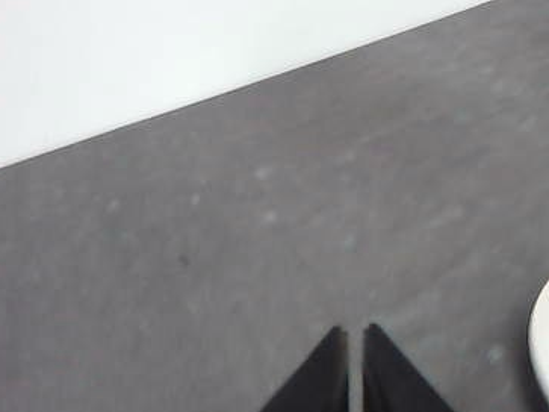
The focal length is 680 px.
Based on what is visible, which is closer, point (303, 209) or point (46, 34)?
point (303, 209)

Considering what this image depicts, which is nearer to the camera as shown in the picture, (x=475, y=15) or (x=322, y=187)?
(x=322, y=187)

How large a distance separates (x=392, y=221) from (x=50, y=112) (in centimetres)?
41.3

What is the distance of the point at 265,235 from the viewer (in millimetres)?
554

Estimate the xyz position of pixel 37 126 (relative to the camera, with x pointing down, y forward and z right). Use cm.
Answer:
(-8.5, 76.0, -24.8)

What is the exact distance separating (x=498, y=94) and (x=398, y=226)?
219 mm

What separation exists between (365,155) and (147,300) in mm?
229

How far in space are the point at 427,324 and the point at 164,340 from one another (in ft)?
0.589

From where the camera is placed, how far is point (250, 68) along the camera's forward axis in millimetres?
801

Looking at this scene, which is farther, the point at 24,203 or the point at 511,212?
the point at 24,203

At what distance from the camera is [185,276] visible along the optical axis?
1.755 feet

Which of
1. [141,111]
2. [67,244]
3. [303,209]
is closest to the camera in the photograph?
[303,209]

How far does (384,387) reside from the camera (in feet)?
0.318

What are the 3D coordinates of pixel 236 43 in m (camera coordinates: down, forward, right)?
(-0.184, 0.780, -0.042)

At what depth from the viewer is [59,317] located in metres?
0.533

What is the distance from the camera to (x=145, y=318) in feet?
1.665

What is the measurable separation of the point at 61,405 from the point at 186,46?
1.411 ft

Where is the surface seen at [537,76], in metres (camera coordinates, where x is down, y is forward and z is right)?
(-0.130, 0.662, 0.263)

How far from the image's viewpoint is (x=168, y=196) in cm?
63.9

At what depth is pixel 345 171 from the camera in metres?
0.602

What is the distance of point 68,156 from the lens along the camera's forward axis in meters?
0.750

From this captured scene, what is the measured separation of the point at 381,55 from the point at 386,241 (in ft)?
1.144

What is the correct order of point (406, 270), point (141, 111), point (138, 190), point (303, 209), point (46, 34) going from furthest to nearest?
point (141, 111), point (46, 34), point (138, 190), point (303, 209), point (406, 270)
